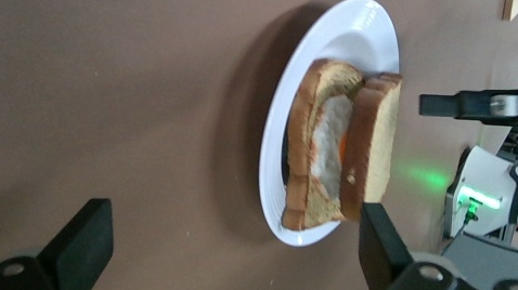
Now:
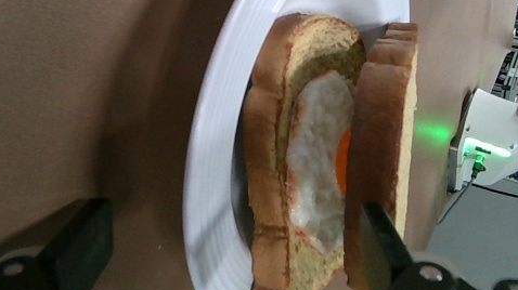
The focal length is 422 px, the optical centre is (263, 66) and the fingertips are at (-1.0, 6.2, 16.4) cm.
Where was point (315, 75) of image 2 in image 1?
[333, 95]
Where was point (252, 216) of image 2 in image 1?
[289, 169]
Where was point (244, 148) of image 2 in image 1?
[289, 130]
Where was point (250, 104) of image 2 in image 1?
[295, 105]
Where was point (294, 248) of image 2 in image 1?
[311, 189]
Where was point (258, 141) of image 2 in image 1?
[297, 125]
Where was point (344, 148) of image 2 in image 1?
[344, 139]
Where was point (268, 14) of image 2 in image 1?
[310, 57]
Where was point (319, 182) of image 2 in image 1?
[329, 154]
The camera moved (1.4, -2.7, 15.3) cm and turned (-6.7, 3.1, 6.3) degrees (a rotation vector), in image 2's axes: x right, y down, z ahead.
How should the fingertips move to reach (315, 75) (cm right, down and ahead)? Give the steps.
Same point in image 1: (333, 95)
Lens distortion: small
Without the rotation = (333, 95) rotated by (6.7, -3.1, -6.3) degrees = (310, 39)
Parallax in y = 39 - 75 = -36 px
Pixels from centre = 39 - 66 = -27 px
Depth = (focal length · move down - pixels from centre · move ahead) / parallax = (422 · (-2.7) - (-27) · 15.3) / (-36) = (-1139.4 - (-413.1)) / (-36) = -726.3 / (-36) = 20.2 cm
Right of the camera = (x - centre x) · depth / focal length = (315 - 263) · 20.2 / 422 = 2.5 cm
Down from the camera = (y - centre y) · depth / focal length = (75 - 66) · 20.2 / 422 = 0.4 cm
Offset = (right, down, depth) - fingertips = (2.5, 0.4, 20.2) - (-1.0, 6.2, 16.4) = (3.5, -5.8, 3.8) cm
Would the fingertips close on that exact spot? no
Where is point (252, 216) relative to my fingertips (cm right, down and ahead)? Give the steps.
Same point in image 1: (289, 169)
Lens distortion: small
Without the rotation = (289, 169) rotated by (6.7, -3.1, -6.3) degrees = (274, 116)
Parallax in y = 116 - 216 = -100 px
Pixels from centre = 116 - 66 = 50 px
Depth = (focal length · move down - pixels from centre · move ahead) / parallax = (422 · (-2.7) - 50 · 15.3) / (-100) = (-1139.4 - 765) / (-100) = -1904.4 / (-100) = 19.0 cm
Right of the camera = (x - centre x) · depth / focal length = (252 - 263) · 19.0 / 422 = -0.5 cm
Down from the camera = (y - centre y) · depth / focal length = (216 - 66) · 19.0 / 422 = 6.8 cm
Offset = (right, down, depth) - fingertips = (-0.5, 6.8, 19.0) - (-1.0, 6.2, 16.4) = (0.5, 0.6, 2.6) cm
Would the fingertips close on that exact spot? no
